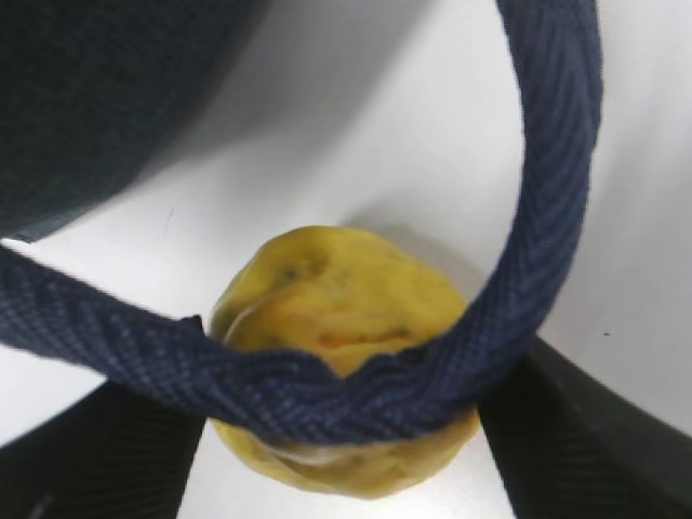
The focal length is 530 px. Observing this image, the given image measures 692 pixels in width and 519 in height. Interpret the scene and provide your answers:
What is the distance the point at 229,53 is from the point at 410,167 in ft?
0.328

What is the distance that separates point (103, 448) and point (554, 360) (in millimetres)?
73

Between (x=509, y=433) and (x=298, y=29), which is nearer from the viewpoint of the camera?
(x=509, y=433)

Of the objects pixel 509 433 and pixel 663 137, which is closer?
pixel 509 433

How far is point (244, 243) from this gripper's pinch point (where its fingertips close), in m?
0.095

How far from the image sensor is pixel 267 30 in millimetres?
224

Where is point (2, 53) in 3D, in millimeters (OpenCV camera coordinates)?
(-59, -32, 92)

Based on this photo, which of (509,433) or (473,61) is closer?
(509,433)

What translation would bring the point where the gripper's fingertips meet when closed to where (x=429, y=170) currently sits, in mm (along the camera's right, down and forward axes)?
(29, -50, 63)

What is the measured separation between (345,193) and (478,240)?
5.1 cm

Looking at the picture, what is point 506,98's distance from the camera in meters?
0.179

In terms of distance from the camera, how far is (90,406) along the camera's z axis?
82 millimetres

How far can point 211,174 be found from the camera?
21.7 cm

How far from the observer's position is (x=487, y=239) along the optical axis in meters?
0.172

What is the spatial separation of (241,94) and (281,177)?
0.044m

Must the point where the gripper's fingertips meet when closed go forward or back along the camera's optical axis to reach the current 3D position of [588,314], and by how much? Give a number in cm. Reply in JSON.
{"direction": "forward", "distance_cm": 3.5}

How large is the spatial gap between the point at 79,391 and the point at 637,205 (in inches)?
8.53

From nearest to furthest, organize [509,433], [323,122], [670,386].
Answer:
1. [509,433]
2. [670,386]
3. [323,122]

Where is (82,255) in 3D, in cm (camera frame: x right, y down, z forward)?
(-11.6, 0.7, 23.4)

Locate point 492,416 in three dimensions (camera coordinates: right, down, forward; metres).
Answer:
(0.030, 0.037, 0.110)

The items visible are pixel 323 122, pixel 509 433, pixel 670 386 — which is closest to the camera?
pixel 509 433

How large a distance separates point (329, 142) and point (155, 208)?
3.19 inches

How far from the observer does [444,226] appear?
0.583 feet

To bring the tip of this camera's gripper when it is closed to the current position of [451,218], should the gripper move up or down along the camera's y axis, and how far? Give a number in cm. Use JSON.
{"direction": "up", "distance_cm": 3.2}

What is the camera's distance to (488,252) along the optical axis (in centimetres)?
17.1

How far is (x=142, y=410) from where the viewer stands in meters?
0.084

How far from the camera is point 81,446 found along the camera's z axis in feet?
0.234
